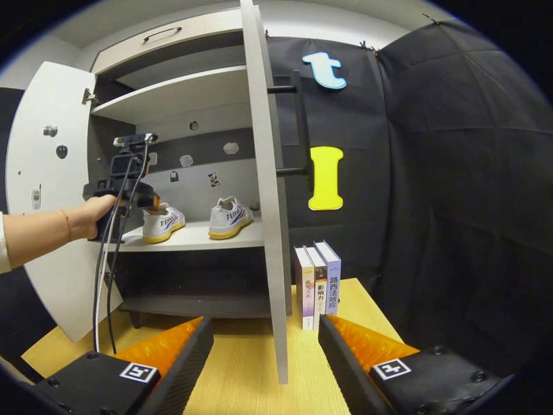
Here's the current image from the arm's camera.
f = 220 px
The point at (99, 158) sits 0.46 metres from the camera.
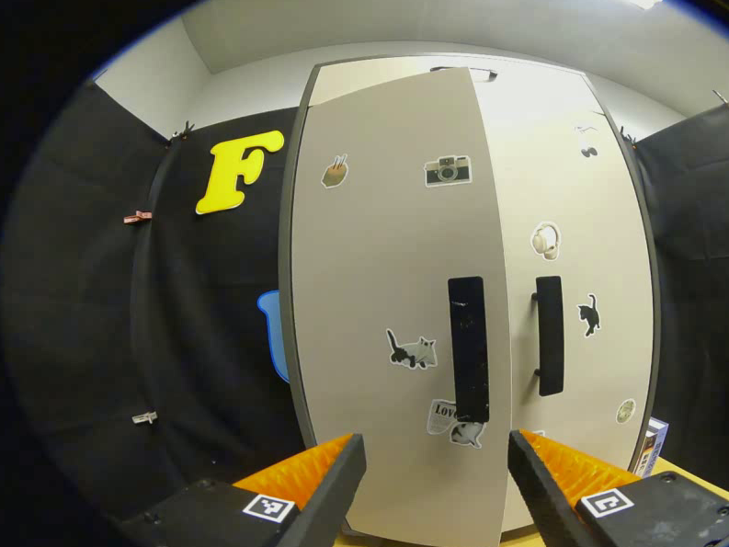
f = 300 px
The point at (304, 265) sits 0.33 metres from the camera.
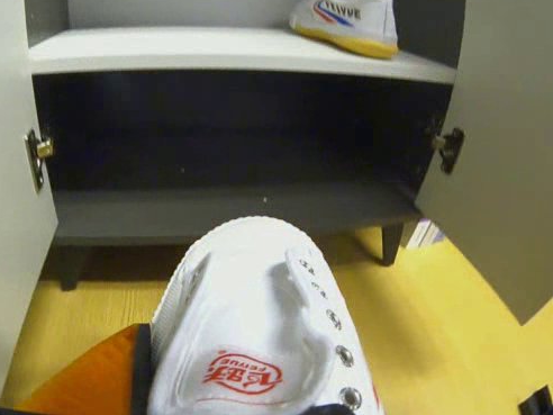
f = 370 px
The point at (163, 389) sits 0.09 metres from the camera.
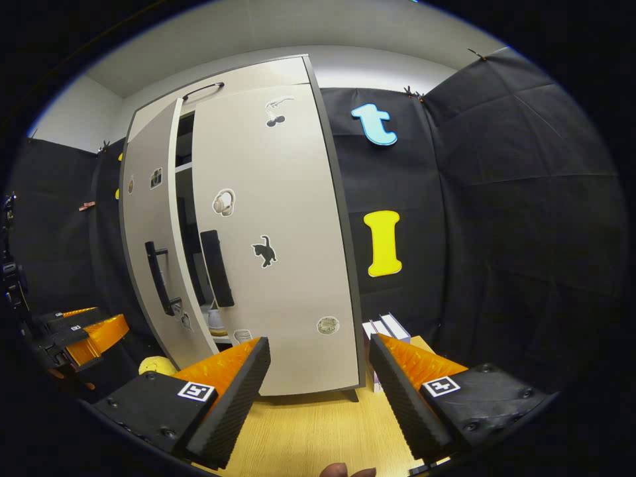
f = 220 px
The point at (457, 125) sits 0.68 metres from the camera.
